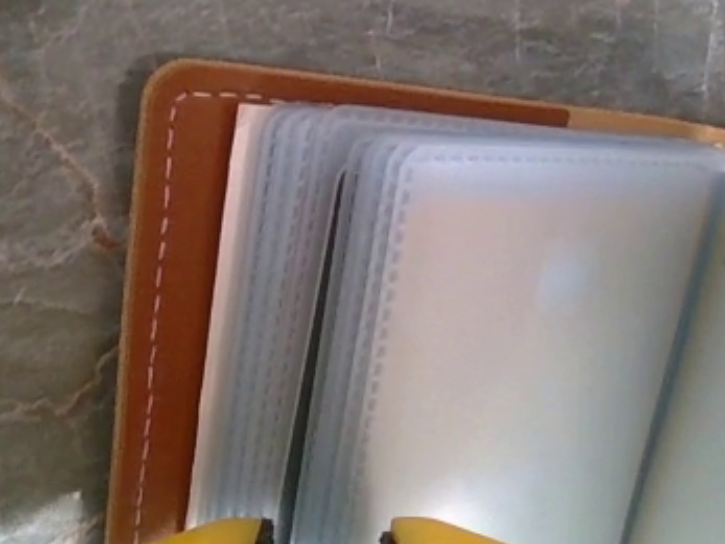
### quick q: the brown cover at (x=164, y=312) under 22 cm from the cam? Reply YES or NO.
YES

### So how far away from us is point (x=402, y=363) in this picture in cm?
8.9 cm

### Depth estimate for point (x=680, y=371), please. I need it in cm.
11.6 cm

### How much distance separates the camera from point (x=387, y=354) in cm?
8.7 cm

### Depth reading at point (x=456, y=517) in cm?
10.2 cm

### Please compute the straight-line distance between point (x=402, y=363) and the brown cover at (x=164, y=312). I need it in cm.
2.8 cm

